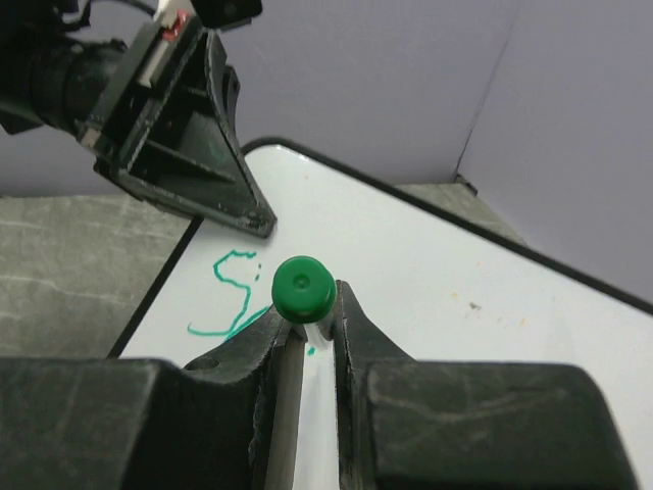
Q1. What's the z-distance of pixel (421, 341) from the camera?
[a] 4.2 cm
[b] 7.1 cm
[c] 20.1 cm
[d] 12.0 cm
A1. c

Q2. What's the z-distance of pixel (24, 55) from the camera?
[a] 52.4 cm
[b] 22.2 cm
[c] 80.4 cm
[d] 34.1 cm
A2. b

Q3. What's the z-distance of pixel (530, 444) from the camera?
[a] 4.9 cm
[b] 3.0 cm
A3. b

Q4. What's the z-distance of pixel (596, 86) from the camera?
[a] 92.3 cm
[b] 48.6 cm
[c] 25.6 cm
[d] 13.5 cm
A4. b

